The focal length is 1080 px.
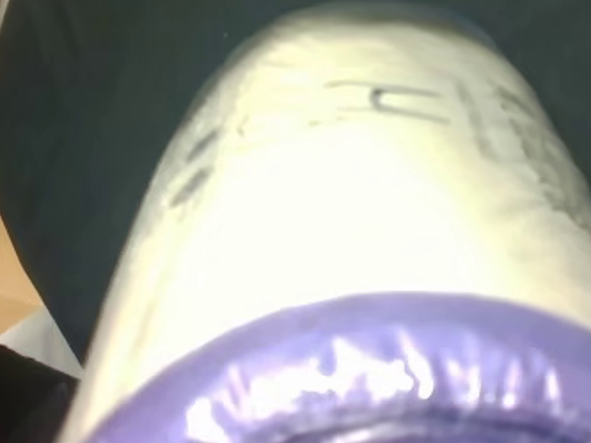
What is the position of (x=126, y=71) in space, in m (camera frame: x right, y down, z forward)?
(-0.076, -0.068, 0.490)

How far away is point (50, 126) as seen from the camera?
50.6 centimetres

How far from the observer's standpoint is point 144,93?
48.5 centimetres

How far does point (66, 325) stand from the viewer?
49.9cm

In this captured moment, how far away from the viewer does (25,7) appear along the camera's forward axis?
51.8 cm

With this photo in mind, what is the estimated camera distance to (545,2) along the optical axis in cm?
41.1

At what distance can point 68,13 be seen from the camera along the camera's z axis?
507 millimetres

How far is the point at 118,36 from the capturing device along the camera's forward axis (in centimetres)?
49.4

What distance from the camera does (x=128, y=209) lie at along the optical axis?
1.593 ft

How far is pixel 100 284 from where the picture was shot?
0.490 m

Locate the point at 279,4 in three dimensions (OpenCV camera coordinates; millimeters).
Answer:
(-7, -93, 458)
